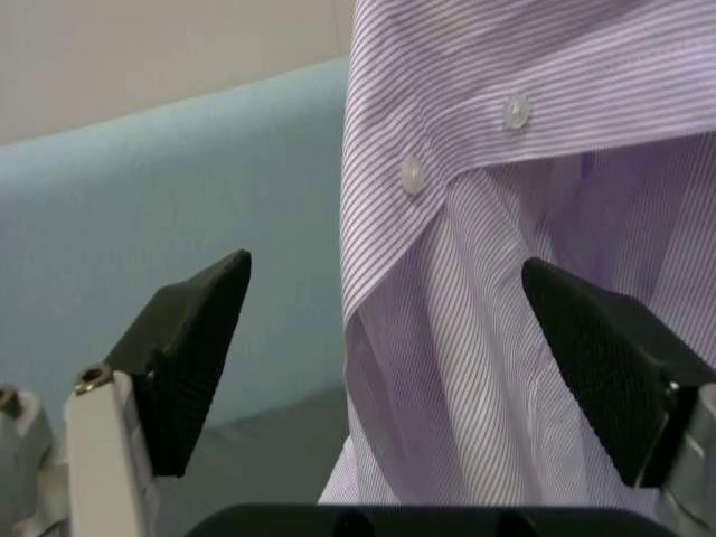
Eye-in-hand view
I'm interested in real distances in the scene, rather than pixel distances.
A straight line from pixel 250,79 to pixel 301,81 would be nine centimetres long.
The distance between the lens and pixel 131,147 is forty-seven centimetres.
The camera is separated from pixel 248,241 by fifty-three centimetres.
